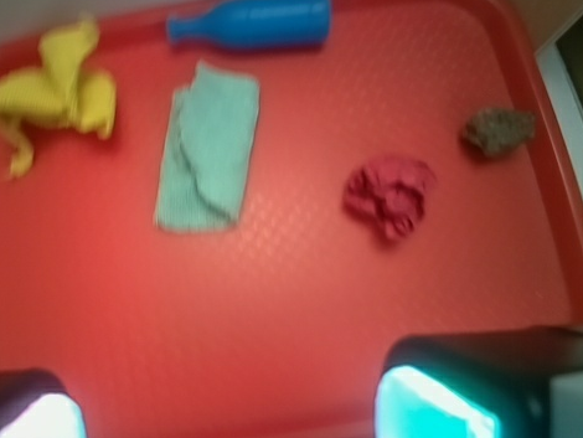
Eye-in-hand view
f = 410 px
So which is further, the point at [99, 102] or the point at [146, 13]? point at [146, 13]
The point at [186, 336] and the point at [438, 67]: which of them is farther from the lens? point at [438, 67]
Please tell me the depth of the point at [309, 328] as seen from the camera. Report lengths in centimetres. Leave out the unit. 25.5
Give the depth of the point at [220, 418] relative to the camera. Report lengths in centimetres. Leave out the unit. 23.7
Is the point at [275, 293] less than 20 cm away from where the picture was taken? No.
